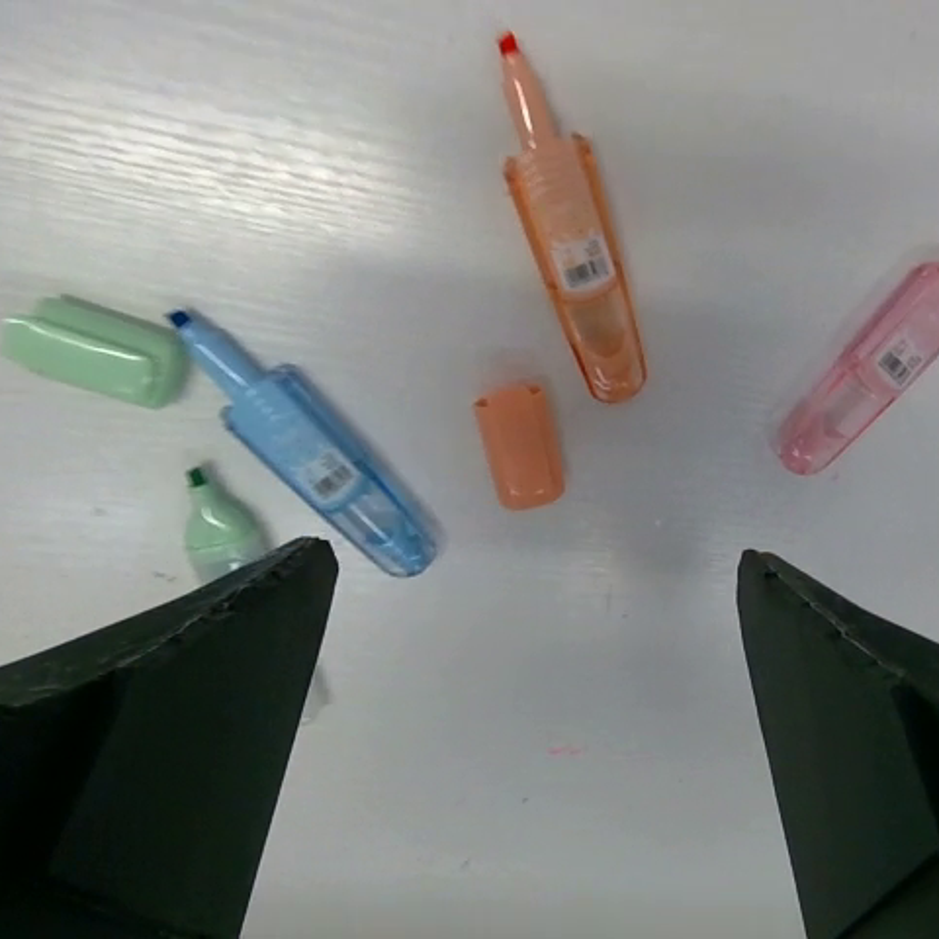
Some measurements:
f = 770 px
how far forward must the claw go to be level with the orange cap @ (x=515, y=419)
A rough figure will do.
The along-axis distance from the fingertips to the orange cap @ (x=515, y=419) works out to 9 centimetres.
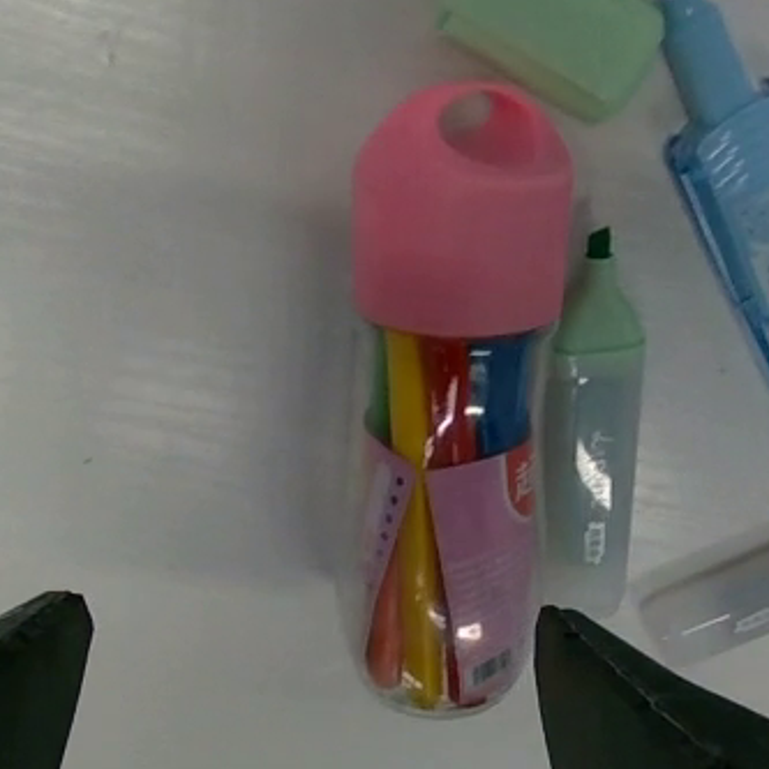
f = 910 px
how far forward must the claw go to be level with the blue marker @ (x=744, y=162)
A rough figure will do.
The along-axis distance from the fingertips to the blue marker @ (x=744, y=162) works out to 9 centimetres.
